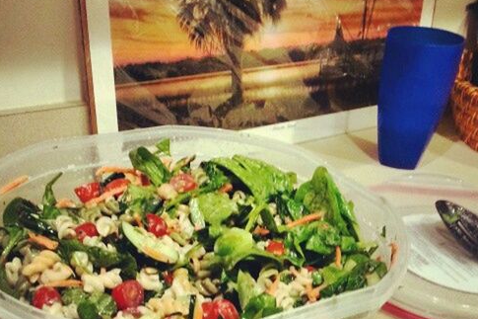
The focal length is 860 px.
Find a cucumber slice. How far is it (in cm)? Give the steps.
Pixel: (150, 244)
Opposite edges: (121, 225), (176, 261)
Apparent size = sqrt((176 - 121)^2 + (261 - 225)^2) = 66 px
True size: about 4.3 cm
Distance = focal length * true size / apparent size = 860 * 4.3 / 66 = 56.0 cm
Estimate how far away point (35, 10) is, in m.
0.69
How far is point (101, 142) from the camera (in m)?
0.68
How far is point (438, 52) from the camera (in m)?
0.78
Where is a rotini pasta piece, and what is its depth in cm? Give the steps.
Pixel: (39, 265)
Opposite edges: (25, 277), (55, 253)
Apparent size = sqrt((55 - 25)^2 + (277 - 253)^2) = 38 px
True size: about 2.4 cm
Distance = focal length * true size / apparent size = 860 * 2.4 / 38 = 54.3 cm
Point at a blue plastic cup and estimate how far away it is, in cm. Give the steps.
Pixel: (414, 90)
Opposite edges: (394, 166), (430, 28)
Apparent size = sqrt((430 - 394)^2 + (166 - 28)^2) = 143 px
True size: about 13.5 cm
Distance = focal length * true size / apparent size = 860 * 13.5 / 143 = 81.2 cm
